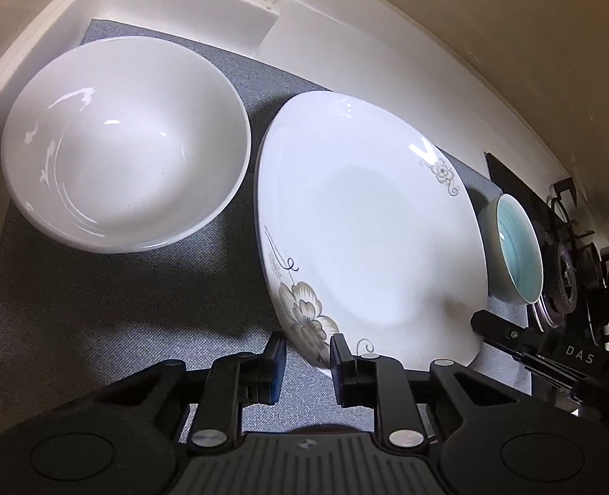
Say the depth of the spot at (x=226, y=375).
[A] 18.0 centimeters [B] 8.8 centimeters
B
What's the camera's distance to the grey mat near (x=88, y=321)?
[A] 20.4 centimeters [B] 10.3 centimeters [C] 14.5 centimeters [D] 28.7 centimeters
C
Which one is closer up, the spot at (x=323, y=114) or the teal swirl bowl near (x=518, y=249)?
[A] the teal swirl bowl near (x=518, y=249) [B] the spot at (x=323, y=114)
B
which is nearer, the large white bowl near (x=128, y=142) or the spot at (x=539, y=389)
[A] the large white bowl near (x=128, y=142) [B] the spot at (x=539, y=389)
A
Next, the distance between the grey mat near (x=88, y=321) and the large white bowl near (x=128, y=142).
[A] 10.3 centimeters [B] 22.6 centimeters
A
